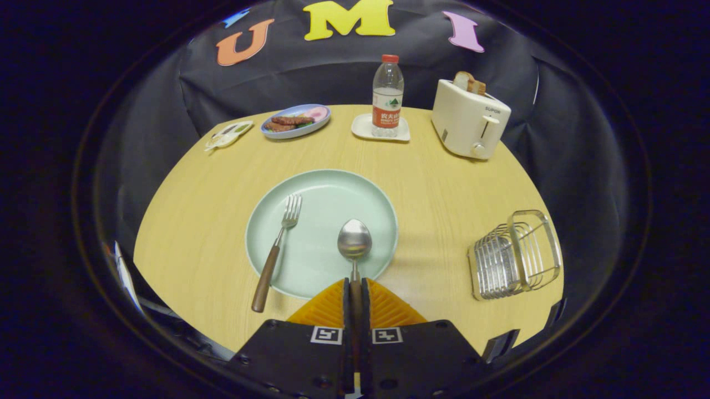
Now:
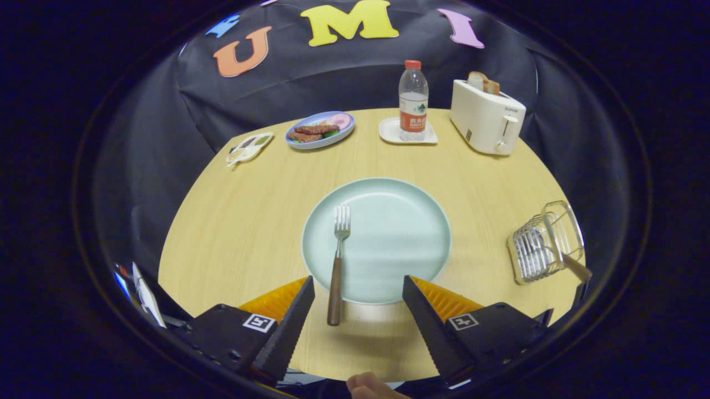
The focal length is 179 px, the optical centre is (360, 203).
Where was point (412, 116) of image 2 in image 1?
[384, 111]
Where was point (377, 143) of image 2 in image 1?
[347, 137]
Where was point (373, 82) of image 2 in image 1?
[360, 79]
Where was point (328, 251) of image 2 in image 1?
[270, 238]
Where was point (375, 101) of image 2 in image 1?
[359, 98]
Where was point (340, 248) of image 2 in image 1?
[281, 237]
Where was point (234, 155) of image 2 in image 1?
[214, 141]
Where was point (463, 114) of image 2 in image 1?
[443, 114]
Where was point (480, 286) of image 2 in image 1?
[429, 295]
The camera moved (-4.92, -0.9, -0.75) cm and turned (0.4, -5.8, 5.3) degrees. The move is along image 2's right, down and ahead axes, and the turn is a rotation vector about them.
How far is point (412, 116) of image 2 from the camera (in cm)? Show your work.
In image 1: (384, 111)
Lens distortion: too large to triangulate
Depth by eye: about 33.0 cm
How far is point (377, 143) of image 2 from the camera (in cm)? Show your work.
In image 1: (347, 137)
Lens distortion: too large to triangulate
Depth by eye: about 41.6 cm
